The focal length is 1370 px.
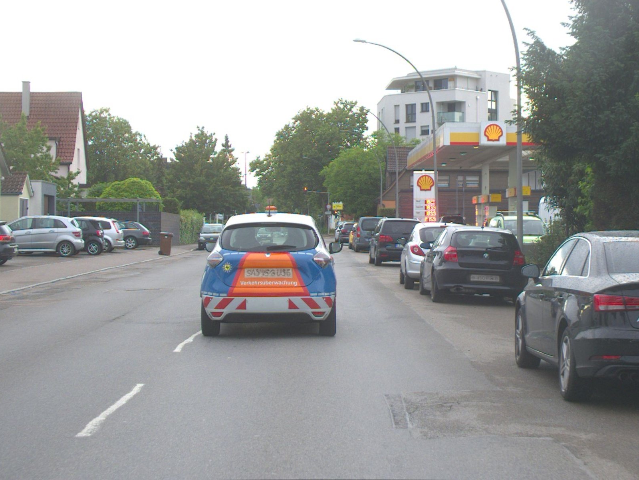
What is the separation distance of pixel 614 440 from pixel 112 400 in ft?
13.7

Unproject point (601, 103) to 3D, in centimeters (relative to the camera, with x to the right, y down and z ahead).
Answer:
(488, -235, 2362)

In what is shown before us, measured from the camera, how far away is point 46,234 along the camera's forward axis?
5354 cm

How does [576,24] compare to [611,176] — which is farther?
[576,24]

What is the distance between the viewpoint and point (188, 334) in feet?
57.2

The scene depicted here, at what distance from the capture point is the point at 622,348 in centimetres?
1057

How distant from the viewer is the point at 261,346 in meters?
16.0

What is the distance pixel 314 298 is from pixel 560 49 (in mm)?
11101

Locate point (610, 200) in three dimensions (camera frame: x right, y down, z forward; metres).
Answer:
(5.90, -0.80, 27.71)

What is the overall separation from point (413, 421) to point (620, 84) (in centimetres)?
1500

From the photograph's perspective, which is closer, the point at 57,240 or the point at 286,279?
the point at 286,279

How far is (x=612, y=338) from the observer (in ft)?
34.3

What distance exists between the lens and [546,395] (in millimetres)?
11699

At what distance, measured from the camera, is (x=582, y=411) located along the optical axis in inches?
422

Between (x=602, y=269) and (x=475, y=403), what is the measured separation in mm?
1519

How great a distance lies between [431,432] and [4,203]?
171ft

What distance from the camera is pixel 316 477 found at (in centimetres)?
795

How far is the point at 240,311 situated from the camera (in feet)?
53.6

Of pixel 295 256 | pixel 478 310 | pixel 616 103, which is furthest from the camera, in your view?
pixel 616 103

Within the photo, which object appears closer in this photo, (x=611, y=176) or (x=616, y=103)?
(x=616, y=103)

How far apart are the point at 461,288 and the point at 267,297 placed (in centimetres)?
894

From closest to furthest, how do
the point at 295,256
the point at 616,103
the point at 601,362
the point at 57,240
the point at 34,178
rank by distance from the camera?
the point at 601,362
the point at 295,256
the point at 616,103
the point at 57,240
the point at 34,178

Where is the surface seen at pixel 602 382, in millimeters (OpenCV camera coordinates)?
(2256, 1125, 10913)
